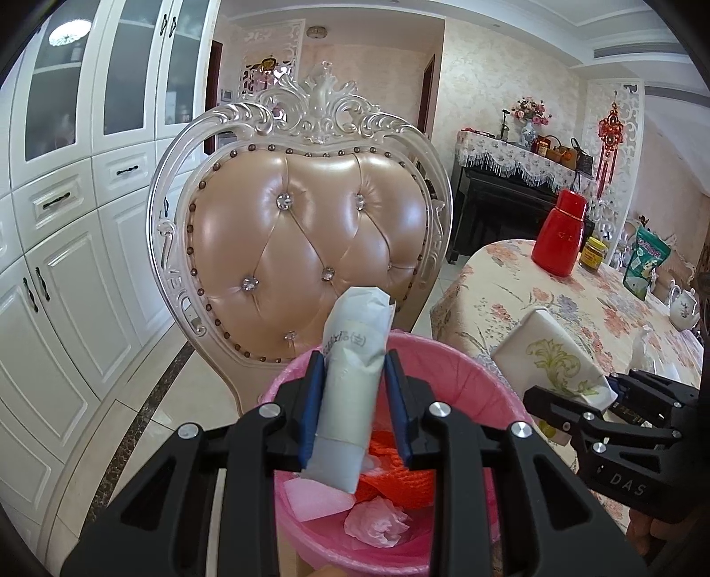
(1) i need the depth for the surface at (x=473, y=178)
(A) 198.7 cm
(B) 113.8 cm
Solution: (A) 198.7 cm
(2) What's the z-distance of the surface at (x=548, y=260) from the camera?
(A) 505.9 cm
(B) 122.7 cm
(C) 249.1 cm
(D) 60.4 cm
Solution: (D) 60.4 cm
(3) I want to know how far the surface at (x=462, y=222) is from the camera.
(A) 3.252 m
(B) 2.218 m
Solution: (B) 2.218 m
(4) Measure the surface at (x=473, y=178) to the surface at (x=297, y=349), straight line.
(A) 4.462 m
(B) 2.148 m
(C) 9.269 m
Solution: (B) 2.148 m
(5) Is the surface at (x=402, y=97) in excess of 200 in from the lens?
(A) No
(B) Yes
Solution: (A) No
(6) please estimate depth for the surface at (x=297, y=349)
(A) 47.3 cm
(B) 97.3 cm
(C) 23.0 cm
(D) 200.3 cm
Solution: (A) 47.3 cm
